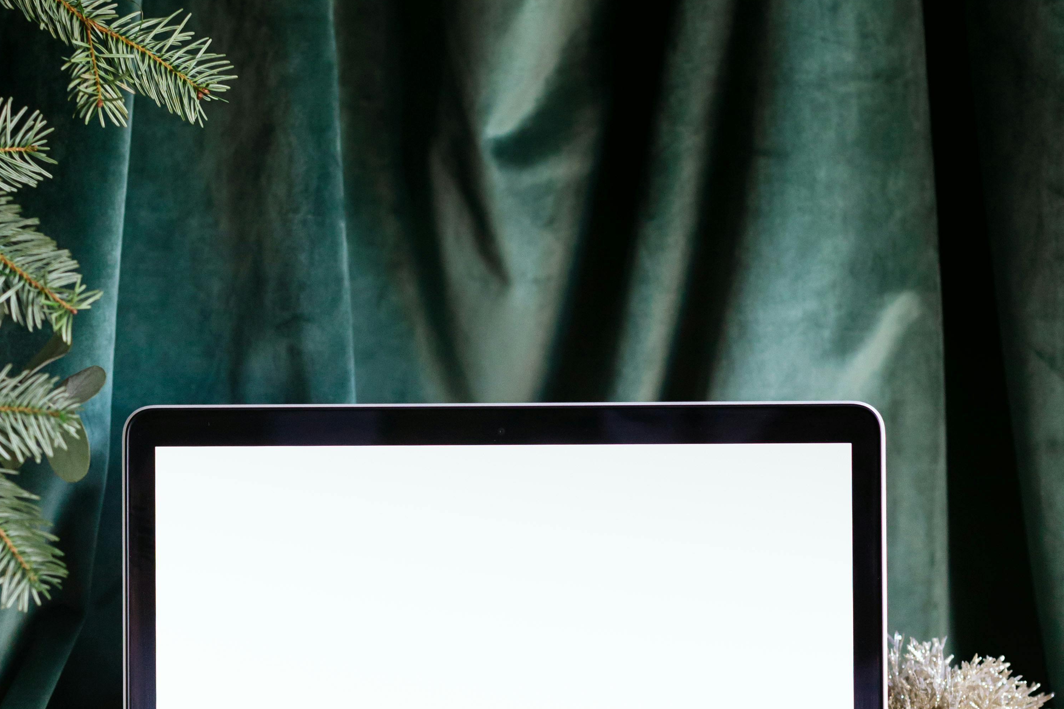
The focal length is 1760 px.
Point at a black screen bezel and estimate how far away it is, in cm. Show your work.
Pixel: (497, 428)
Edges: (125, 652), (880, 620)
Span in the image = √((880 − 125)² + (652 − 620)²) = 756 px
True span ≈ 31.2 cm
Distance = focal length × true span / span in the image = 1760 × 31.2 / 756 = 72.6 cm
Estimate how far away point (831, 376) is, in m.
0.833
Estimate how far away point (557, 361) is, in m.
0.872
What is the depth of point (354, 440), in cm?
73.6
